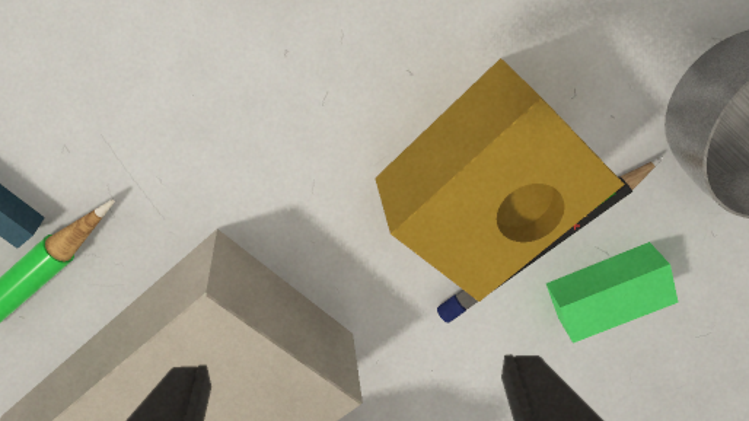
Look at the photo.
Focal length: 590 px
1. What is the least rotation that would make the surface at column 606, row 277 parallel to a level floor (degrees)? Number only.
90
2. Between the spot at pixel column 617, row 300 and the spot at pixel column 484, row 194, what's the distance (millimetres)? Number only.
122
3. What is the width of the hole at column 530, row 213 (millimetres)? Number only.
27
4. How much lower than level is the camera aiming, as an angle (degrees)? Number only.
57
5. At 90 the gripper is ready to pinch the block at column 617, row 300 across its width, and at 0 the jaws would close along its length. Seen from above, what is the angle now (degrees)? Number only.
23
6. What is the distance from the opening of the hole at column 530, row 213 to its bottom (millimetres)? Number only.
11
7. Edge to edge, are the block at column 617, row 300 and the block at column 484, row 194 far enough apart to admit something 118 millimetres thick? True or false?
false
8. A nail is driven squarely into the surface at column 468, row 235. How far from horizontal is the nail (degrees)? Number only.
90
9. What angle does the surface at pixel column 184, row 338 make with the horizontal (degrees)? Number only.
0
